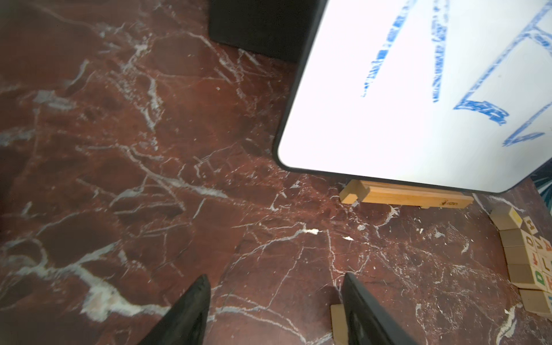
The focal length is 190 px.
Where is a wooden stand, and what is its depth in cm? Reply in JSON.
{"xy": [363, 191], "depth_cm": 21.8}
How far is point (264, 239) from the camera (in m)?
0.21
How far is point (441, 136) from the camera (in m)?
0.21
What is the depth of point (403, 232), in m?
0.29
